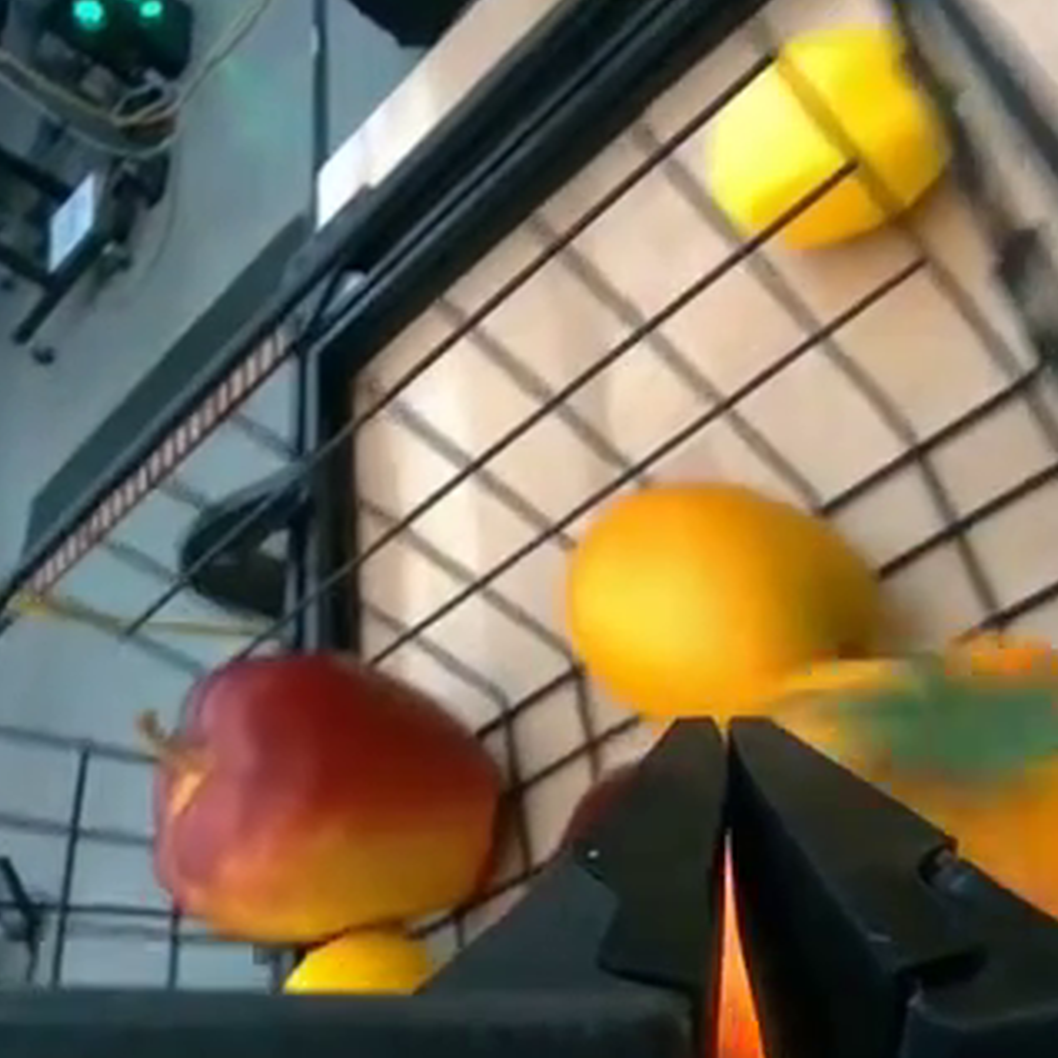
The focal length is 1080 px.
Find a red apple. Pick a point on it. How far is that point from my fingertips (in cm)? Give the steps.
Where the fingertips would meet: at (734, 781), depth ≈ 11.0 cm
Red apple: at (327, 783), depth ≈ 24.0 cm
Ahead = object depth - fingertip depth = 24.0 - 11.0 = 13.0 cm
Right of the fingertips ≈ -7.8 cm
Down from the fingertips ≈ 2.4 cm
Total distance = √(ahead² + right² + down²) = √(13.0² + (-7.8)² + 2.4²) = 15.3 cm
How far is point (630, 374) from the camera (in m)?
0.327
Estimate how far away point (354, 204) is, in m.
0.453
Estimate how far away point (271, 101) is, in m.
3.109
